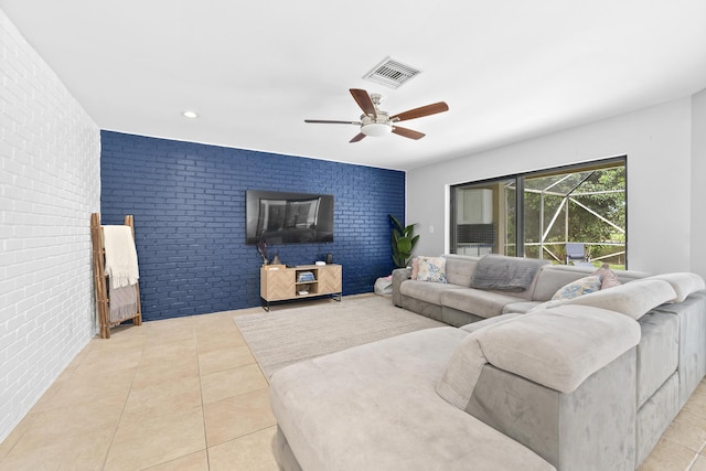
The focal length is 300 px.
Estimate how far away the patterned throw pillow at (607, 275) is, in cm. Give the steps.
Endpoints: (602, 264), (612, 287)
Physical size ≈ 21.9 cm
Size in the image = √((612 - 602)² + (287 - 264)²) = 25 px
Depth = focal length · physical size / size in the image = 300 · 21.9 / 25 = 262.8 cm
